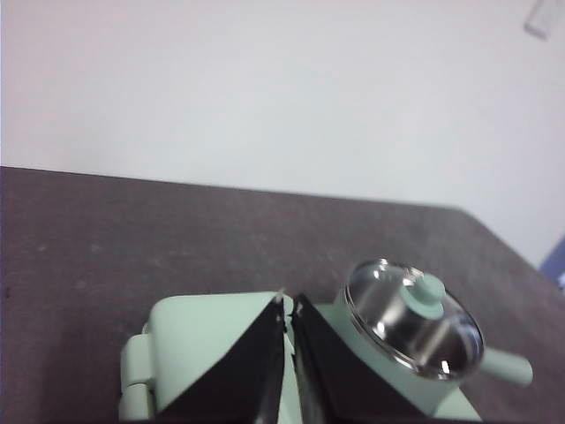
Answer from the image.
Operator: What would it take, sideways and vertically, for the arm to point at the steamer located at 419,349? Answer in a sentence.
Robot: Centering the claw on the steamer located at 419,349 means moving it 131 millimetres to the right and 201 millimetres down.
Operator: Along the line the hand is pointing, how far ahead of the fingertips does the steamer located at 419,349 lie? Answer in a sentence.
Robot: The fingertips would draw even with the steamer located at 419,349 after a forward move of 227 millimetres.
